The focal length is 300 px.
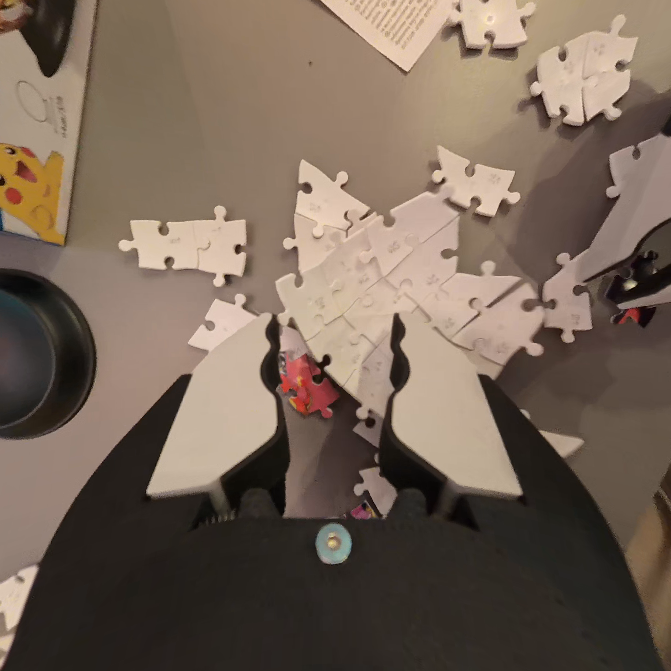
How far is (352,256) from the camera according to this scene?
0.139 meters

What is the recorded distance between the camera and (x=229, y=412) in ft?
0.253

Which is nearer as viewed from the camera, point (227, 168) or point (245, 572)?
point (245, 572)

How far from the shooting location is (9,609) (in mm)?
165

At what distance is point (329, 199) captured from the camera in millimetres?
150

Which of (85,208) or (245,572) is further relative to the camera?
(85,208)

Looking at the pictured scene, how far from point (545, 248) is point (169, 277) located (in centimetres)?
19.6

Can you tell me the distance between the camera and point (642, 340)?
153mm

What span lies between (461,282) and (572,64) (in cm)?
11.8

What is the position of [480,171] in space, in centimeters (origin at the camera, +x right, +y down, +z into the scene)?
(7.2, -8.2, 14.8)

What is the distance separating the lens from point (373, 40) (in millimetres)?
147

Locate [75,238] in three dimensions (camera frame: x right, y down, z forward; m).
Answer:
(-0.136, -0.051, 0.155)

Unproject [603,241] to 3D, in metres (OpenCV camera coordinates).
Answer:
(0.115, -0.040, 0.128)

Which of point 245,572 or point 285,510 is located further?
point 285,510

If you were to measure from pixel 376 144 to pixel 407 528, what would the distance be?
16.4cm

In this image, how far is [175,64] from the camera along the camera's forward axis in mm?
149

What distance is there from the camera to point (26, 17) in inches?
4.72

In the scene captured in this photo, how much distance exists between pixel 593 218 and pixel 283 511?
224mm

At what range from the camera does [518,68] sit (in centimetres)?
14.7

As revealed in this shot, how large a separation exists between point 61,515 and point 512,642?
0.226 metres

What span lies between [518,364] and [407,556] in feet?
0.457
